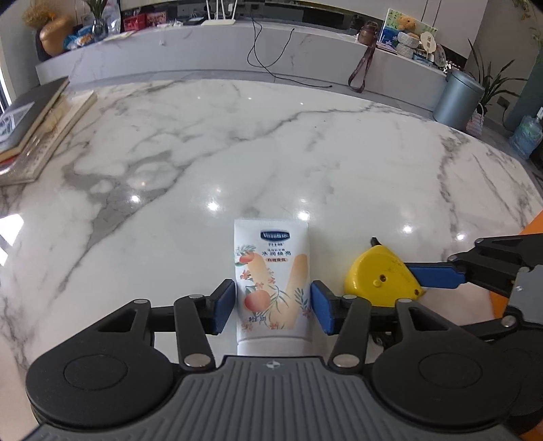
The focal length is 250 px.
* **point (436,114) depth from viewpoint:** 131 cm
* **point (198,211) distance from lens:** 20 cm
* **viewer distance to point (226,71):** 134 cm
* **nearer item, point (377,76) vs point (247,90):** Point (247,90)
* **line length point (436,114) to point (427,75):** 27 cm
* **point (273,182) vs point (427,75) farther:** Point (427,75)
